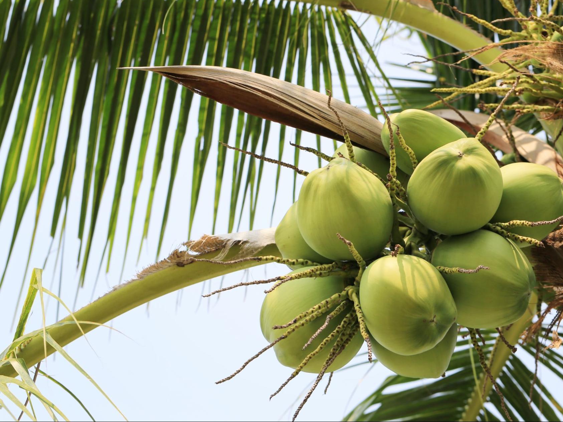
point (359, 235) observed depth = 1.78 m
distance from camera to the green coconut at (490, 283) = 1.77 m
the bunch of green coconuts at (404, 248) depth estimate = 1.90 m
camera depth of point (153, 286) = 2.33 m
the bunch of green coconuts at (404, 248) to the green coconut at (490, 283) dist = 0.21 m
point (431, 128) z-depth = 1.94 m
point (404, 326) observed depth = 1.70 m
